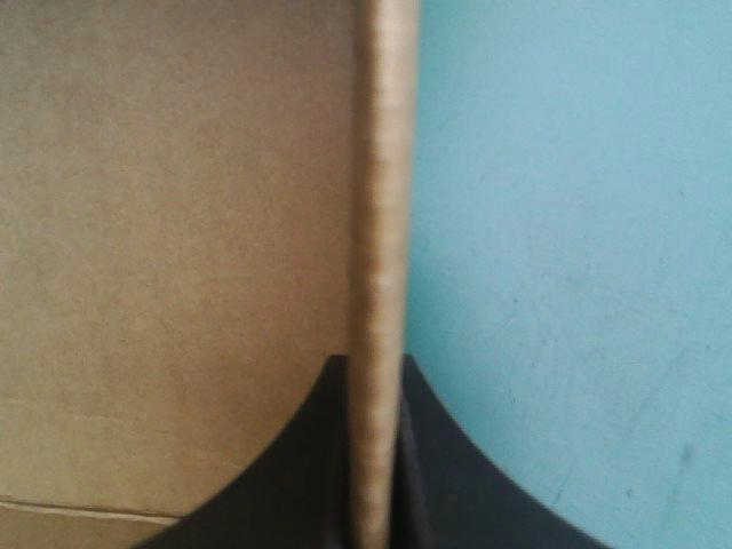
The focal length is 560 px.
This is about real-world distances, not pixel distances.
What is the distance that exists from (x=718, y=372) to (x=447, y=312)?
0.151m

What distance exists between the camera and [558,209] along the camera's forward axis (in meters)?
0.345

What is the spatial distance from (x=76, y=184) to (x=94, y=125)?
1.9cm

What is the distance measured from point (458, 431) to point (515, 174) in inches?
11.30

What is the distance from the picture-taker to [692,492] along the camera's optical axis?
0.306 meters

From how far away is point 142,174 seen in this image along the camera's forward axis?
6.67 inches

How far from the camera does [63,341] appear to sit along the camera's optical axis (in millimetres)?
185

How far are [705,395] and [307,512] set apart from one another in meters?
0.320

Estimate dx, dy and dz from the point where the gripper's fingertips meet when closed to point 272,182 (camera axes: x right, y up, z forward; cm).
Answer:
(-2.9, 5.2, 4.6)

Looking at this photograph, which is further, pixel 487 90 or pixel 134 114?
pixel 487 90

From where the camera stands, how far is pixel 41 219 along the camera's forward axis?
17.5 cm

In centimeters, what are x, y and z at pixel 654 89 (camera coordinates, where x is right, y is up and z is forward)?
(17.9, 9.8, 35.3)

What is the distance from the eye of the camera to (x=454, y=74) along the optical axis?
370 millimetres

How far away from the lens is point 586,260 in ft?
1.105

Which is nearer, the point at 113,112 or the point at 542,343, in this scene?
the point at 113,112

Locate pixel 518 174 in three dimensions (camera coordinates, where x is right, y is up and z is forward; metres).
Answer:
(0.096, 0.046, 0.352)

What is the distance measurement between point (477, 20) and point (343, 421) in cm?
34.6

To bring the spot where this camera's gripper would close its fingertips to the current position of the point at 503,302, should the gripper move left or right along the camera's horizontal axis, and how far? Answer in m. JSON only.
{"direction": "right", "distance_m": 0.082}

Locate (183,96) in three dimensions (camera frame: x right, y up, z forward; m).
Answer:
(-0.052, 0.043, 0.163)

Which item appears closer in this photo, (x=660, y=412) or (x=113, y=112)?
(x=113, y=112)

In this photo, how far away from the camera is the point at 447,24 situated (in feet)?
1.243

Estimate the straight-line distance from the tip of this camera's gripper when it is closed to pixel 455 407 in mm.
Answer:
222

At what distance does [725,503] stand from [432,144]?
258mm

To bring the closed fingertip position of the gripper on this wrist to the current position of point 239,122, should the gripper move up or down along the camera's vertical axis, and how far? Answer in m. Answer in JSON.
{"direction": "up", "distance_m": 0.068}

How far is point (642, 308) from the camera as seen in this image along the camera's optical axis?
1.076 ft
